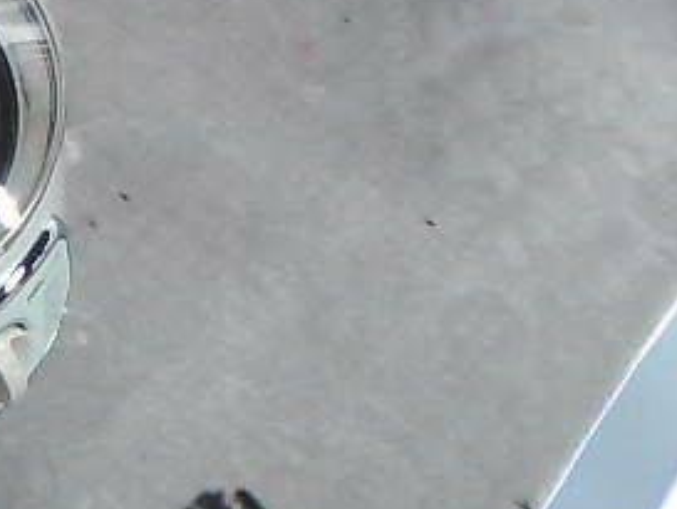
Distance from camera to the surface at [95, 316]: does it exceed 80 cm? no
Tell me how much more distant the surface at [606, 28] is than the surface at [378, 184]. Just about 11.7 cm.
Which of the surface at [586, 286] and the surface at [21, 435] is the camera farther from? My answer is the surface at [586, 286].
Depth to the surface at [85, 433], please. Looks like 49.7 cm.
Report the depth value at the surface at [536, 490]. Estimated at 53.8 cm.
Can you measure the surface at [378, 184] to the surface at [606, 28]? Roughly 21.3 cm in a straight line.
